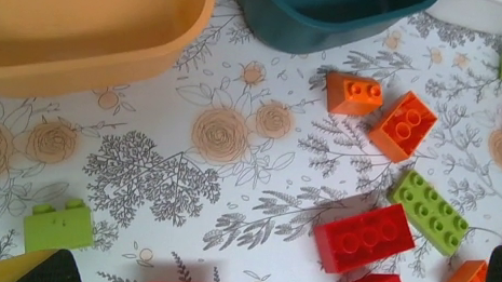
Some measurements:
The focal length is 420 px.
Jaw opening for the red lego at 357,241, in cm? 3.1 cm
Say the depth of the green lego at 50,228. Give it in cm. 21.5 cm
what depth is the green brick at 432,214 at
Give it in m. 0.318 m
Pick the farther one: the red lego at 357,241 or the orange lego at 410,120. the orange lego
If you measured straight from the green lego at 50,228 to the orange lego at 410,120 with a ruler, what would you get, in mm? 259 mm
